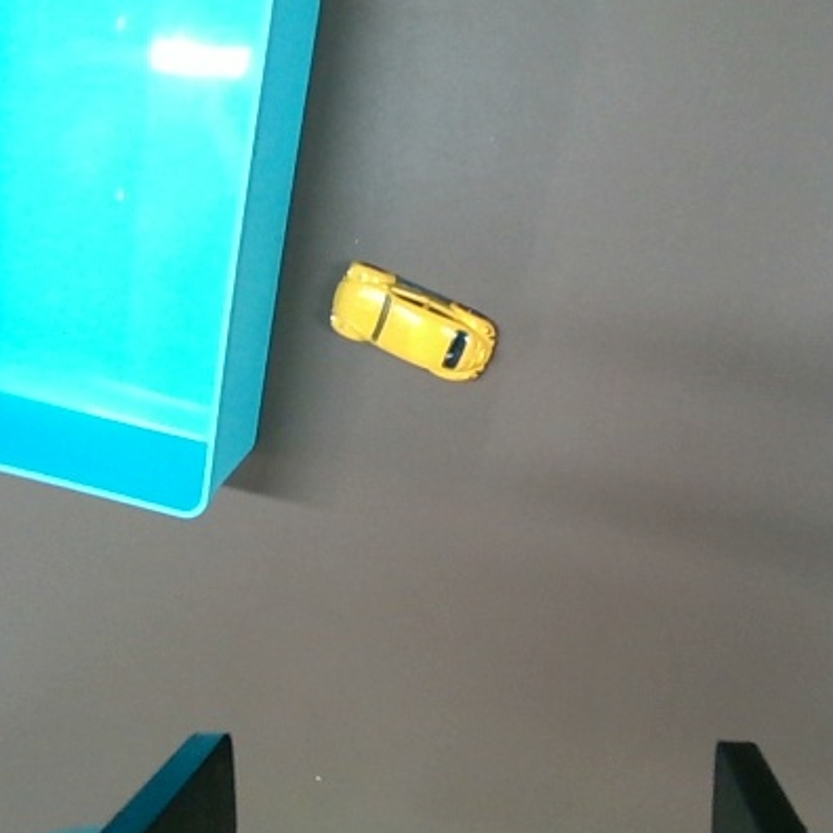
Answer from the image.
Tell me the width of the car located at column 434, row 333 in the real world.
[A] 4.3 centimetres
[B] 9.3 centimetres
Answer: A
How long is the car located at column 434, row 333 physically?
[A] 10.5 centimetres
[B] 19.5 centimetres
Answer: A
